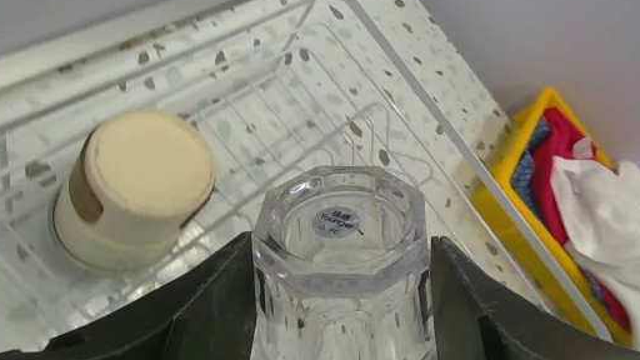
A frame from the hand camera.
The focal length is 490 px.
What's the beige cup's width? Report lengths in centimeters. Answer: 6 centimetres
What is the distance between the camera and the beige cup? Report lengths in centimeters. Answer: 24 centimetres
